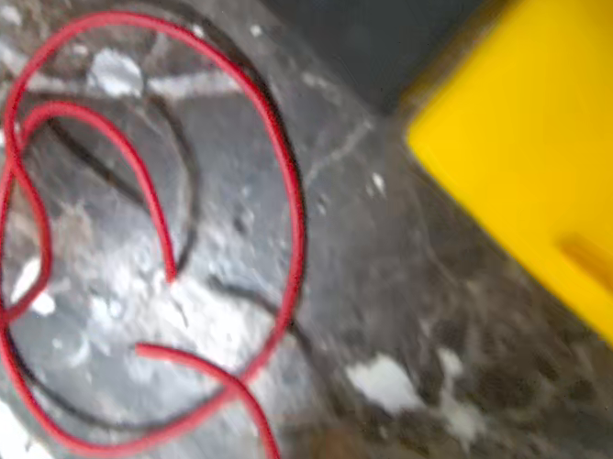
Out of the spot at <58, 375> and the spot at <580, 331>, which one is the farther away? spot at <58, 375>
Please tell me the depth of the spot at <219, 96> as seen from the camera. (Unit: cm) 9.6
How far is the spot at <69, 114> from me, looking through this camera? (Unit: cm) 10.1
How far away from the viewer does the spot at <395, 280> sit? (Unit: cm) 9.6
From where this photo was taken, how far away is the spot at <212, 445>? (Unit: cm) 10.9
